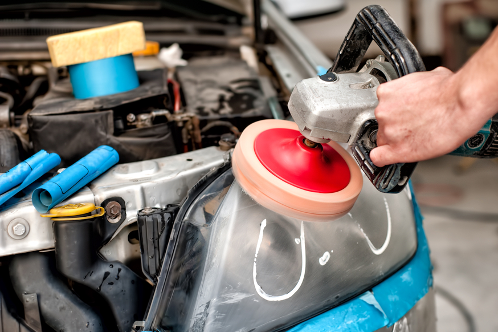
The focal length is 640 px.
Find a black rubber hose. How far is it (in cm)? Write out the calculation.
Location: (99, 270)
Endpoints: (54, 221), (141, 319)
Size in the image = √((141 - 54)² + (319 - 221)²) = 131 px
True size ≈ 17.0 cm
Depth = focal length · true size / size in the image = 640 · 17.0 / 131 = 83.1 cm
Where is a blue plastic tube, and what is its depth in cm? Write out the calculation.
Location: (74, 178)
Endpoints: (34, 205), (115, 150)
Size in the image = √((115 - 34)² + (205 - 150)²) = 98 px
True size ≈ 12.4 cm
Depth = focal length · true size / size in the image = 640 · 12.4 / 98 = 81.0 cm
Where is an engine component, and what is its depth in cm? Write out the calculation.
Location: (103, 121)
Endpoints: (29, 126), (170, 121)
Size in the image = √((170 - 29)² + (126 - 121)²) = 141 px
True size ≈ 20.9 cm
Depth = focal length · true size / size in the image = 640 · 20.9 / 141 = 94.9 cm
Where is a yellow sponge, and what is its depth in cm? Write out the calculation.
Location: (97, 44)
Endpoints: (50, 52), (143, 35)
Size in the image = √((143 - 50)² + (52 - 35)²) = 95 px
True size ≈ 14.5 cm
Depth = focal length · true size / size in the image = 640 · 14.5 / 95 = 97.7 cm
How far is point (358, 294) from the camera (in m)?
0.859
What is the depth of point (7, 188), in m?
0.805
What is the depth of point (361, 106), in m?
0.748
